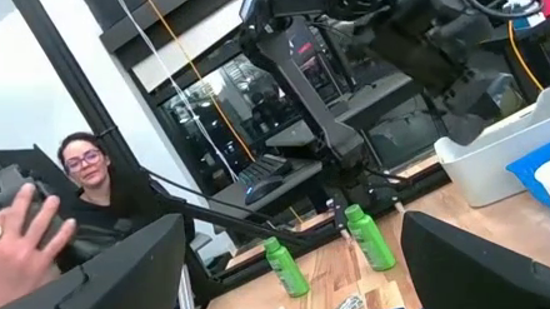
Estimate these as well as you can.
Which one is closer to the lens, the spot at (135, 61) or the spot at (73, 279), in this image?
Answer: the spot at (73, 279)
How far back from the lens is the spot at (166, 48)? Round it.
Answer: 3.6 meters
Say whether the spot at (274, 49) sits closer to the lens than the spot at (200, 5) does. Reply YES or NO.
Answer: YES
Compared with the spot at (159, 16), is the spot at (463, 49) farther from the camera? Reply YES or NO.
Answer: NO
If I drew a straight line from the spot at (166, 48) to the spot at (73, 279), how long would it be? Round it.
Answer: 3.7 meters
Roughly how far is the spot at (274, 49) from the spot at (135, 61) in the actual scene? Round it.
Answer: 3.2 meters
